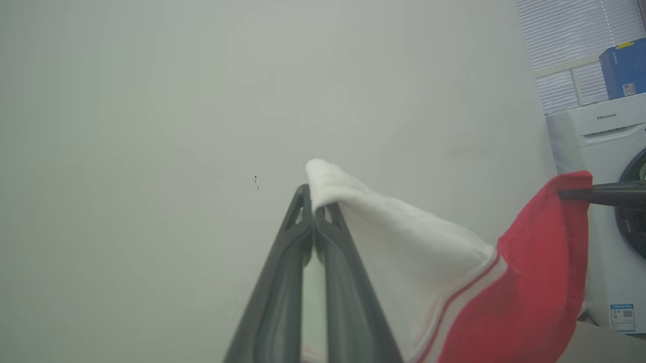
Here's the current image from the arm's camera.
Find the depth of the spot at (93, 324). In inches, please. 18.3
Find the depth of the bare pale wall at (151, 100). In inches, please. 20.2
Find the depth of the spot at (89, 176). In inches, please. 19.3
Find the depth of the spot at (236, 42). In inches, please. 21.4
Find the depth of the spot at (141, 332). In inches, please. 19.2
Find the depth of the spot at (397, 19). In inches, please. 24.8
